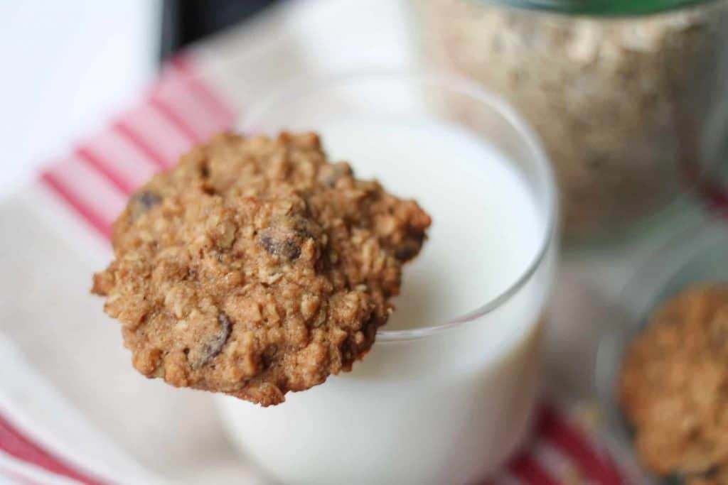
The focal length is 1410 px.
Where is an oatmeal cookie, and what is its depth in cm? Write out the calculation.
Location: (255, 267)
Endpoints: (104, 307), (427, 220)
Apparent size = sqrt((427 - 104)^2 + (307 - 220)^2) = 335 px
Real size ≈ 6.5 cm
Depth = focal length * real size / apparent size = 1410 * 6.5 / 335 = 27.4 cm
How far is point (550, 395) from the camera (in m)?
0.365
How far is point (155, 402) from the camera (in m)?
0.349
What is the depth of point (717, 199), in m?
0.404
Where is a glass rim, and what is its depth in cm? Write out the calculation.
Location: (485, 99)
Endpoints: (306, 76), (539, 263)
Apparent size = sqrt((539 - 306)^2 + (263 - 76)^2) = 299 px
Real size ≈ 7.1 cm
Depth = focal length * real size / apparent size = 1410 * 7.1 / 299 = 33.5 cm
